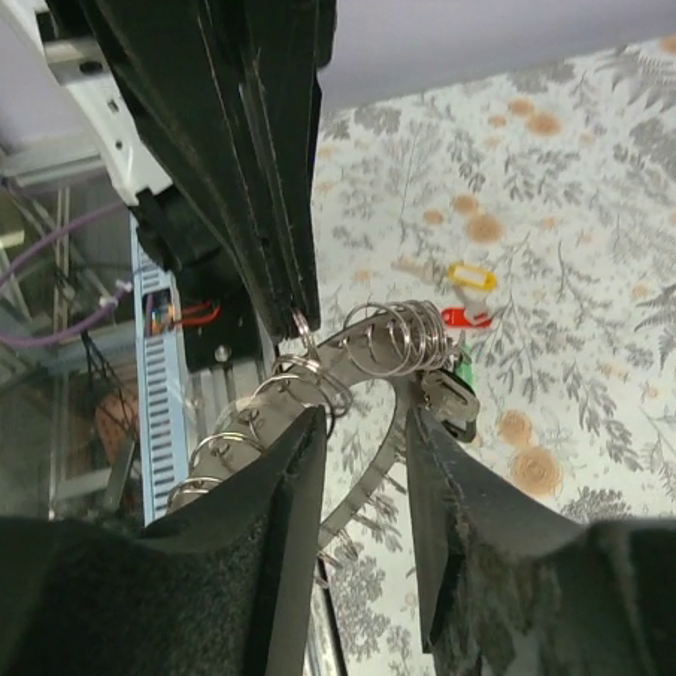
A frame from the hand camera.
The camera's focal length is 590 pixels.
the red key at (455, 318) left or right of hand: right
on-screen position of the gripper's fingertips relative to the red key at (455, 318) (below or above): below
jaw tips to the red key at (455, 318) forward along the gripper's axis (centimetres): 29
